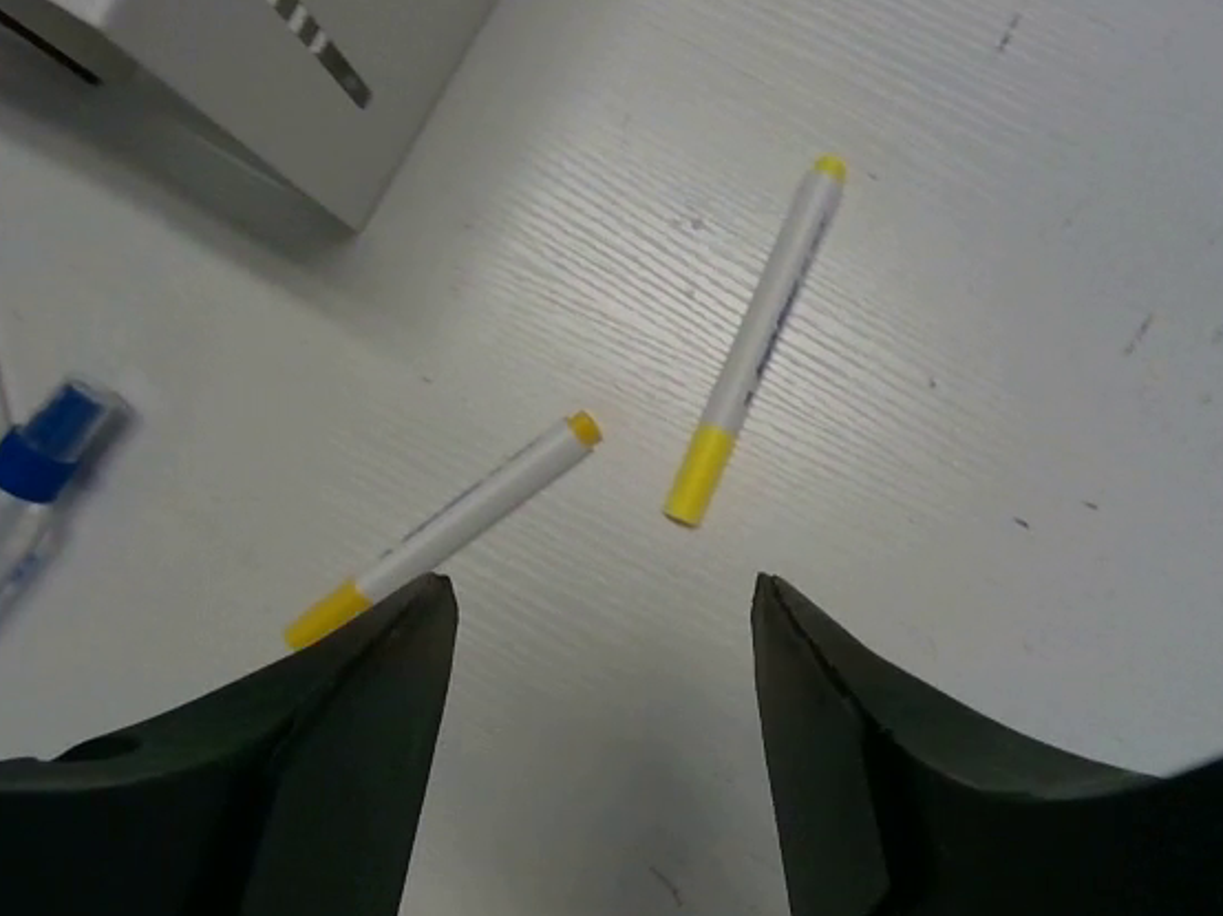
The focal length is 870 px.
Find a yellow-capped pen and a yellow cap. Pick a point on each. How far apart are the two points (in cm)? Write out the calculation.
Yellow-capped pen: pixel (817, 199), depth ~ 27.0 cm
Yellow cap: pixel (714, 444), depth ~ 27.1 cm
Offset across the image ~ 8.3 cm
Depth offset = 27.1 - 27.0 = 0.1 cm
Total distance = sqrt(offset across the image**2 + depth offset**2) = sqrt(8.3**2 + 0.1**2) = 8.3 cm
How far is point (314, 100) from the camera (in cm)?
22.6
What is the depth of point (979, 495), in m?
0.271
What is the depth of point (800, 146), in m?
0.276
